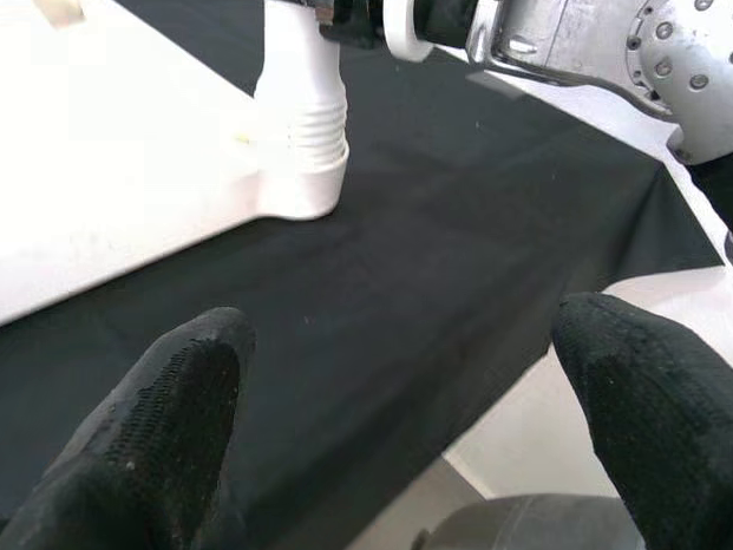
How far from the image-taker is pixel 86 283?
27.5 centimetres

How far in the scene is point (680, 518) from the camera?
0.065 meters

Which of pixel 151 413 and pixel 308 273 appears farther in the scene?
pixel 308 273

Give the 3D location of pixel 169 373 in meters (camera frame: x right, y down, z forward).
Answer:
(-0.029, 0.015, 0.073)

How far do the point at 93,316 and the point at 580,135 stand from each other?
529mm

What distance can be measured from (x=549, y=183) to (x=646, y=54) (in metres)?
0.318

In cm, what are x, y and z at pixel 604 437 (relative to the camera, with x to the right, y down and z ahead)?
(3.9, 2.7, 8.1)

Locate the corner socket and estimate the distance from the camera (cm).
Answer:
(302, 167), 32.2 cm

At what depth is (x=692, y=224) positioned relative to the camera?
54.4 cm

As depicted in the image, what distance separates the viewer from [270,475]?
0.782 feet

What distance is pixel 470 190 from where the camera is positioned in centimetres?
44.0

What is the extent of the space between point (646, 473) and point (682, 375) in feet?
0.051

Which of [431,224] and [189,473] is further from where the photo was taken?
[431,224]

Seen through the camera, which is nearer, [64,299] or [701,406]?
[701,406]

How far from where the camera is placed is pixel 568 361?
0.308 ft

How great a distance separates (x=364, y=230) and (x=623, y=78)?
217 millimetres

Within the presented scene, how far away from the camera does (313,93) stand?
0.955 ft

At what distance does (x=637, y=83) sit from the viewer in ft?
0.586
